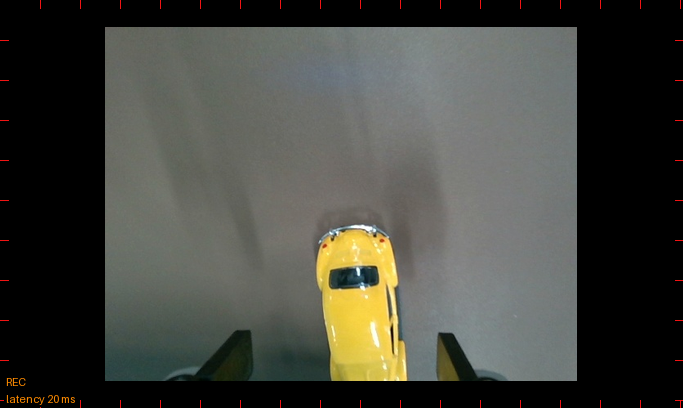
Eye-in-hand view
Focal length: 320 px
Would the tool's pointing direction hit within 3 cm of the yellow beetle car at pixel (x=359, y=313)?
yes

